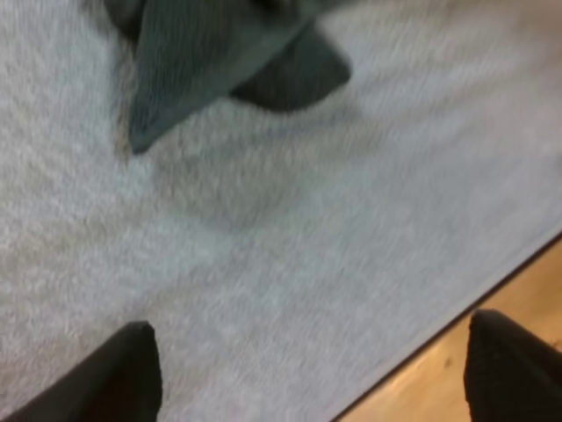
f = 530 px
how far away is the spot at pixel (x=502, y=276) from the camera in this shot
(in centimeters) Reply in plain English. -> From the lens, the spot at pixel (x=502, y=276) is about 37 centimeters away.
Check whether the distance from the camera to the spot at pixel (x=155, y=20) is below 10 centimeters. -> No.
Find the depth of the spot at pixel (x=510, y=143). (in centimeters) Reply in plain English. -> Along the camera's viewing axis, the spot at pixel (x=510, y=143) is 41 centimeters out.
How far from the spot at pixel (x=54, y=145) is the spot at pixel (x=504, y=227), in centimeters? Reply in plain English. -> The distance of the spot at pixel (x=504, y=227) from the spot at pixel (x=54, y=145) is about 30 centimeters.
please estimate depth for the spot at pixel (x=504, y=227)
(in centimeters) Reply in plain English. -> In this image, the depth of the spot at pixel (x=504, y=227) is roughly 38 centimeters.
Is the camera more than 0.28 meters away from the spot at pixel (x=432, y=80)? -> Yes.
